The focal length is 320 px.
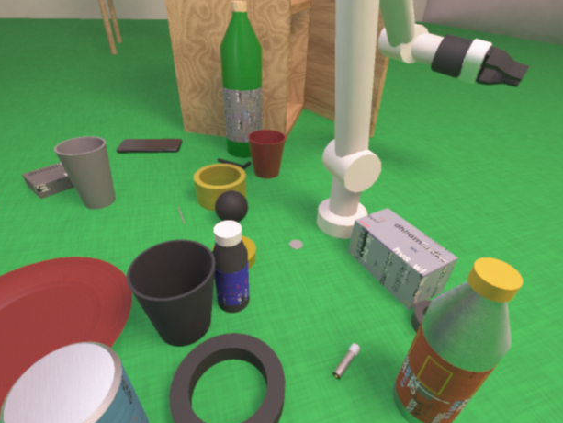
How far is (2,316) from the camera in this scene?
392mm

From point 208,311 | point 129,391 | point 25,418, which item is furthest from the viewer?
point 208,311

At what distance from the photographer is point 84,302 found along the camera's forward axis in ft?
1.352

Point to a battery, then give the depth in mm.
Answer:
(346, 361), 351 mm

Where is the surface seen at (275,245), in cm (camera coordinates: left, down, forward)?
(1.0, 5.5, 51.7)

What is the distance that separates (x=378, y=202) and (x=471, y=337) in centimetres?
41.6

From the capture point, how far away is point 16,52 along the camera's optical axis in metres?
1.666

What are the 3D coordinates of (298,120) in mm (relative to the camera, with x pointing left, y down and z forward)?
(-54, -282, 994)

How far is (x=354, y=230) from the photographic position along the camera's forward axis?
0.480m

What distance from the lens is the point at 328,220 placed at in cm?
52.4

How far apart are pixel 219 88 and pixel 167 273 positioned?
21.95 inches

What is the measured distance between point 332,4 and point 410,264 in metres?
0.763

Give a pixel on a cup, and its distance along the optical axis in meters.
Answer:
[88,170], 0.534 meters

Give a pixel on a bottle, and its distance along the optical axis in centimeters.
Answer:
[241, 81], 66.8 centimeters

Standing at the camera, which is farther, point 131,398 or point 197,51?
point 197,51

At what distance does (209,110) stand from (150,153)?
18.7cm

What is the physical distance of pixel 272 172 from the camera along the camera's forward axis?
68.3 centimetres

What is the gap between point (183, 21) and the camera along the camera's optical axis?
0.730 m

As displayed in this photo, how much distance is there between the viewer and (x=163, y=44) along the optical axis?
2019 mm

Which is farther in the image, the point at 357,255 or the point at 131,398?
the point at 357,255
